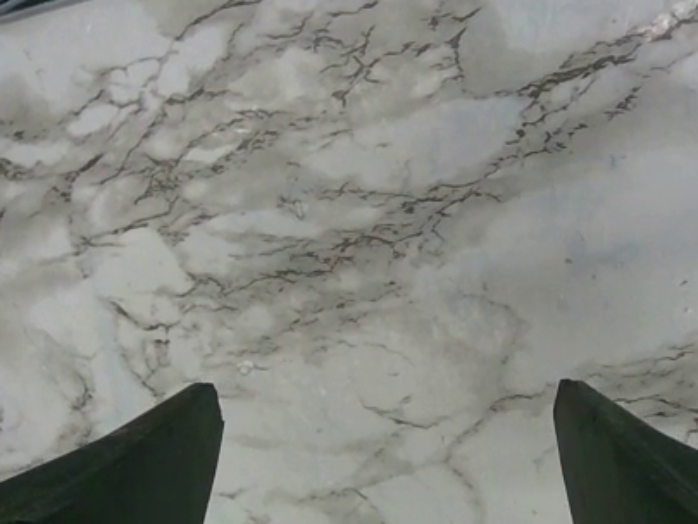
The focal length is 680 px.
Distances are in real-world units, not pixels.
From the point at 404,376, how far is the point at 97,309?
132mm

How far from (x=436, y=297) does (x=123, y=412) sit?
0.497 ft

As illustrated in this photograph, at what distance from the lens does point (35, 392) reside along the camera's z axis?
0.312 metres

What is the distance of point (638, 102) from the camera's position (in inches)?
7.92

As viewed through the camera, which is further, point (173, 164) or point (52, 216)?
point (52, 216)

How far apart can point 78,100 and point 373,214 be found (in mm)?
121

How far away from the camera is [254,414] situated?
27.6 cm

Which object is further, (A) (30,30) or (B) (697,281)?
(A) (30,30)

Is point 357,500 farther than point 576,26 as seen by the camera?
Yes

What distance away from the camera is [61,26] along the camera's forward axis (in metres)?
0.262

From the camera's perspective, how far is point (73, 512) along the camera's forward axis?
86 millimetres

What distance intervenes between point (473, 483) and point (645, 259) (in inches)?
4.17

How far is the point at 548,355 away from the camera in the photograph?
229mm

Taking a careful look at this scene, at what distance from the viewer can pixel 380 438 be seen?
0.259 metres

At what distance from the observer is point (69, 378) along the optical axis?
303mm

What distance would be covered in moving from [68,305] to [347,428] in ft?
0.423

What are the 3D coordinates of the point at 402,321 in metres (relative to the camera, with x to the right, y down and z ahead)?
(0.020, 0.022, 0.244)

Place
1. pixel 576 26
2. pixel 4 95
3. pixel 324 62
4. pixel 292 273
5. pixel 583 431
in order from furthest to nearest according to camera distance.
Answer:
pixel 4 95 > pixel 292 273 > pixel 324 62 > pixel 576 26 > pixel 583 431

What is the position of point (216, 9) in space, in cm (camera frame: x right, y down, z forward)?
(-4.4, -8.5, 24.0)

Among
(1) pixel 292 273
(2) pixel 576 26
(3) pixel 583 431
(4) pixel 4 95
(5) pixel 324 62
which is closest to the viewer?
(3) pixel 583 431

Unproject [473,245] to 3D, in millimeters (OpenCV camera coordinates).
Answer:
(42, -5, 229)

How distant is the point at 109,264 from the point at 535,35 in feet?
0.602

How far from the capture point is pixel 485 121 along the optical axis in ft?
0.715
